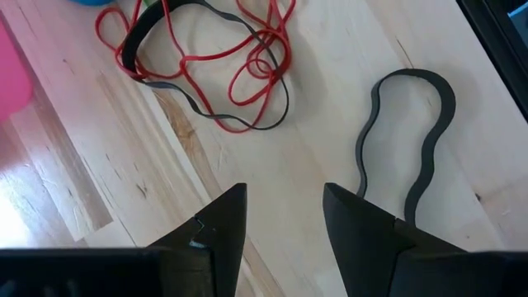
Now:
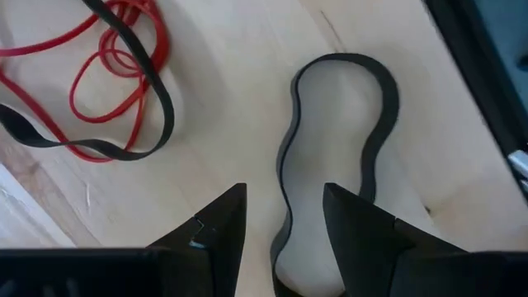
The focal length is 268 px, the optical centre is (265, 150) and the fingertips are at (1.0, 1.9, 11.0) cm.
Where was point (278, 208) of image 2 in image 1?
[355, 177]
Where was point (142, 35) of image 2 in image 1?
[274, 51]
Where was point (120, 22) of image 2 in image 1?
[264, 43]
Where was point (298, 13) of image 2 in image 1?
[380, 42]
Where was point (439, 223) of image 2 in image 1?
[488, 209]
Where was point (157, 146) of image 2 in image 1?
[273, 126]
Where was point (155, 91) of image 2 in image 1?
[277, 89]
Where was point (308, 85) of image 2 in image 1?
[385, 91]
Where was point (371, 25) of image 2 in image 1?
[435, 50]
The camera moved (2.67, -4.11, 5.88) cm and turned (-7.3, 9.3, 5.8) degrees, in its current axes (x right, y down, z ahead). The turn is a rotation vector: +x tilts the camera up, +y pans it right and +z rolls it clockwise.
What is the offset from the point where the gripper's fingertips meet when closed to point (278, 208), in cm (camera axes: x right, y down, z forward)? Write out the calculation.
Same point in image 1: (355, 177)
Lens distortion: small
Corrected for the turn = (355, 177) rotated by (7.3, -9.3, -5.8) degrees = (309, 136)
Parallax in y = 136 - 208 = -72 px
Pixels from centre = 136 - 150 = -14 px
Depth = (focal length · move down - pixels from centre · move ahead) / parallax = (268 · (-4.11) - (-14) · 5.88) / (-72) = (-1101.48 - (-82.32)) / (-72) = -1019.16 / (-72) = 14.2 cm
Right of the camera = (x - centre x) · depth / focal length = (278 - 265) · 14.2 / 268 = 0.7 cm
Down from the camera = (y - centre y) · depth / focal length = (208 - 150) · 14.2 / 268 = 3.1 cm
Offset = (right, down, depth) - fingertips = (0.7, 3.1, 14.2) - (1.0, 1.9, 11.0) = (-0.3, 1.2, 3.2) cm
Between the fingers? no
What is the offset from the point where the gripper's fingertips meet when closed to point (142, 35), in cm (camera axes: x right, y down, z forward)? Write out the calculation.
Same point in image 1: (274, 51)
Lens distortion: small
Corrected for the turn = (274, 51) rotated by (7.3, -9.3, -5.8) degrees = (217, 10)
Parallax in x = 217 - 142 = 75 px
Pixels from centre = 217 - 265 = -48 px
Depth = (focal length · move right - pixels from centre · move ahead) / parallax = (268 · 2.67 - (-48) · 5.88) / 75 = (715.56 - (-282.24)) / 75 = 997.8 / 75 = 13.3 cm
Right of the camera = (x - centre x) · depth / focal length = (142 - 265) · 13.3 / 268 = -6.1 cm
Down from the camera = (y - centre y) · depth / focal length = (35 - 150) · 13.3 / 268 = -5.7 cm
Offset = (right, down, depth) - fingertips = (-6.1, -5.7, 13.3) - (1.0, 1.9, 11.0) = (-7.1, -7.6, 2.3) cm
Between the fingers? no
